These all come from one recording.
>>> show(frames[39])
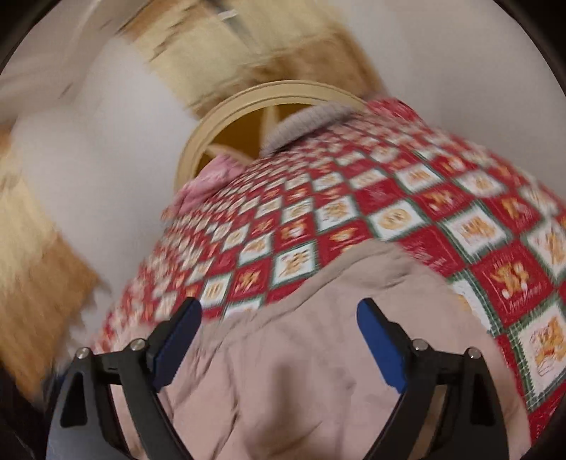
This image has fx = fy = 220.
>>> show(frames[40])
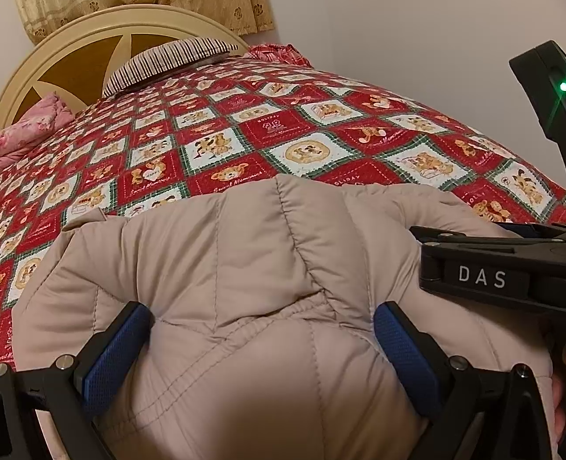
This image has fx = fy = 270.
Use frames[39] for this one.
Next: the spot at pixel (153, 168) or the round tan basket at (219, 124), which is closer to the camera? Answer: The round tan basket at (219, 124)
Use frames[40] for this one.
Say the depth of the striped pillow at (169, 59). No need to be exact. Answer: 3ft
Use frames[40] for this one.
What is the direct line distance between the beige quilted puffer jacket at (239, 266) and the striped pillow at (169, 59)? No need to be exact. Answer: 4ft
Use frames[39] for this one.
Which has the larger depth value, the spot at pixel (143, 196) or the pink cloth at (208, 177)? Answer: The spot at pixel (143, 196)
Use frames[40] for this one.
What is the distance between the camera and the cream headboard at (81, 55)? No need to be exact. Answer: 3ft
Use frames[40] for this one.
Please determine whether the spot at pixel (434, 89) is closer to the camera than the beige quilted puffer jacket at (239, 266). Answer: No
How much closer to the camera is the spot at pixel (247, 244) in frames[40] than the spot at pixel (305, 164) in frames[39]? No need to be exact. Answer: 2ft
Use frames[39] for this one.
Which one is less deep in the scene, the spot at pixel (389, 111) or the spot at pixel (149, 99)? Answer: The spot at pixel (389, 111)
